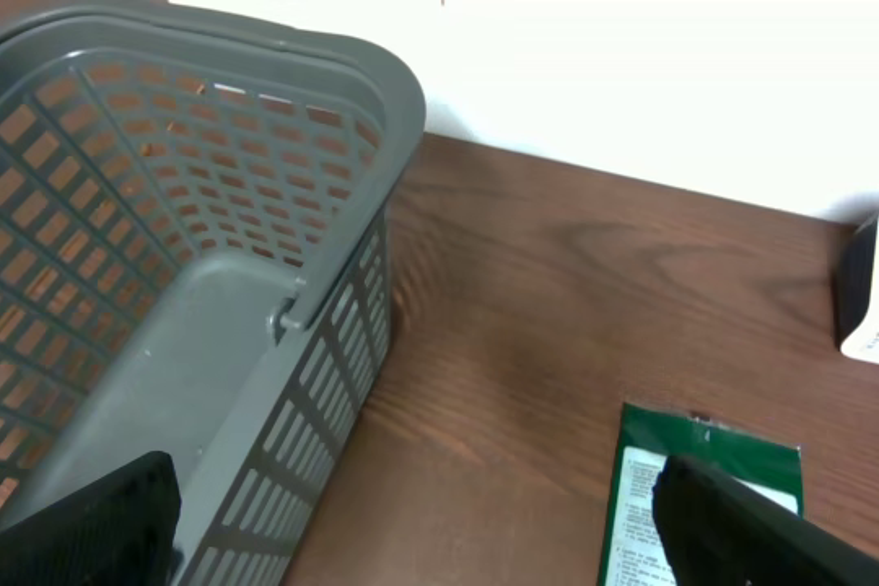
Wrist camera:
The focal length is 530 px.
How far is it, along the gripper's heading, from the fingertips to the grey basket seen at 152,153? Roughly is fine. Reply in plain English. -> The fingertips would come level with the grey basket seen at 152,153 after a forward move of 15 inches.
How far is it, along the gripper's heading, from the fingertips to the green wipes pack seen at 658,433? Roughly is fine. Reply in plain English. -> The fingertips would come level with the green wipes pack seen at 658,433 after a forward move of 11 inches.
What side-to-side motion aligns the claw with the green wipes pack seen at 658,433? Roughly is fine. Reply in plain English. -> To be in line with the green wipes pack seen at 658,433, the fingertips should slide 8 inches right.
For the grey basket seen at 152,153, what's the left/right correction for the gripper? Roughly is fine. Reply in plain English. -> The arm's lateral step to align the jaws with the grey basket seen at 152,153 is 9 inches left.
